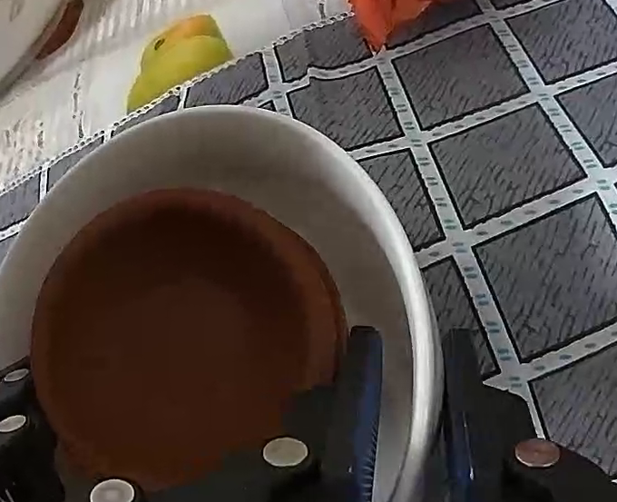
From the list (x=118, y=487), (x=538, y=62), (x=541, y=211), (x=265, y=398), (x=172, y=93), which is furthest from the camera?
(x=172, y=93)

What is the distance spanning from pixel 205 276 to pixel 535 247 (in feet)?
0.278

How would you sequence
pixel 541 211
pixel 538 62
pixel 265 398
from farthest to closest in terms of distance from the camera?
pixel 538 62 > pixel 541 211 > pixel 265 398

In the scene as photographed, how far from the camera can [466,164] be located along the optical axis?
15.8 cm

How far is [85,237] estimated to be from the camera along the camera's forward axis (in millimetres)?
128

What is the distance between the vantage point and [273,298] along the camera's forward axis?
0.122 meters

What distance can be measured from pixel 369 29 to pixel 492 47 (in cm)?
4.2

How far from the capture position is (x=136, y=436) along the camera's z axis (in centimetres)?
12.0

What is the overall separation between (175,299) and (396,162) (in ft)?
0.262

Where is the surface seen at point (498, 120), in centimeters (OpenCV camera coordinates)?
(5.8, -4.0, 16.1)

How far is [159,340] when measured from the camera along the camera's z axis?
12.8 centimetres

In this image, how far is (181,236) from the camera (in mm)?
128

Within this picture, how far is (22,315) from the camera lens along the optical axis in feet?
0.464

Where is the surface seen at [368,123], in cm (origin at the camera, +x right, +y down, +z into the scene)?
(1.9, -4.1, 17.8)

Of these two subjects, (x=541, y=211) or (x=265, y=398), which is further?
(x=541, y=211)

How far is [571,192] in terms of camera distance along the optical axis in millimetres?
140

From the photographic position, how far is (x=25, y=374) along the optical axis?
0.122 metres

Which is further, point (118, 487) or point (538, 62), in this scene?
point (538, 62)

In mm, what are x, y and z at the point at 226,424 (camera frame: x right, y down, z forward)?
(-19, 38, 120)

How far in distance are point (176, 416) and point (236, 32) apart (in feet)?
0.527

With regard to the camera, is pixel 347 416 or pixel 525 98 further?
pixel 525 98

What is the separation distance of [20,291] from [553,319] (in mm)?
143

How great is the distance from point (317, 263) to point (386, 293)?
0.055 ft
